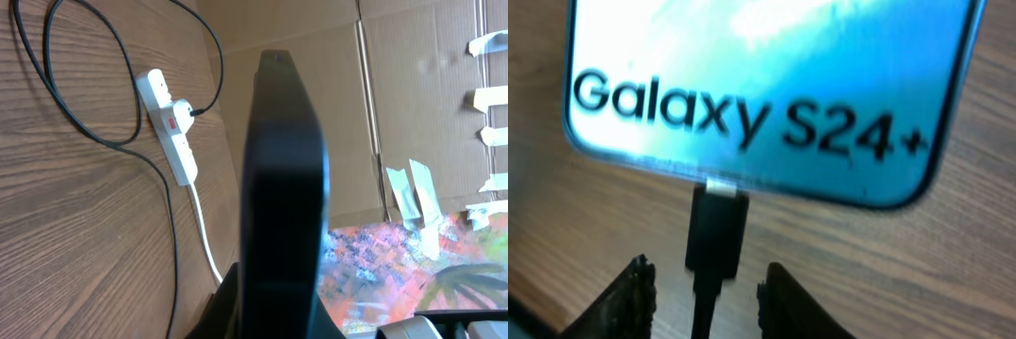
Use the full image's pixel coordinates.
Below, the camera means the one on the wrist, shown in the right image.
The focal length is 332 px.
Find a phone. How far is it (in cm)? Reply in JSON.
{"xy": [768, 45], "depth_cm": 5.8}
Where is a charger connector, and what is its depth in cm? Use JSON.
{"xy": [717, 225], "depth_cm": 7.3}
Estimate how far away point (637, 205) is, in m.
0.29
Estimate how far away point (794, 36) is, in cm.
5.7
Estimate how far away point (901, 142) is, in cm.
5.7
